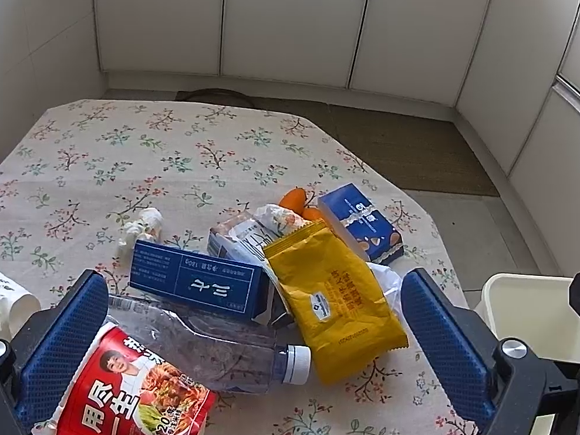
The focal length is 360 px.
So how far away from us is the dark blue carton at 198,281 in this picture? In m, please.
It's roughly 0.261 meters from the lens.
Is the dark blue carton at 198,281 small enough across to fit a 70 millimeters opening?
yes
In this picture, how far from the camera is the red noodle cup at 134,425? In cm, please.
I'd say 15.9 centimeters.
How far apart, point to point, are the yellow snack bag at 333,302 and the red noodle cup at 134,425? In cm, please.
Close to 17.7 centimeters.
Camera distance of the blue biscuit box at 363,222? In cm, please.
It's roughly 38.5 centimeters from the lens.
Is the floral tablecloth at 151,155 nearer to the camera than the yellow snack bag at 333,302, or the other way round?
The yellow snack bag is closest.
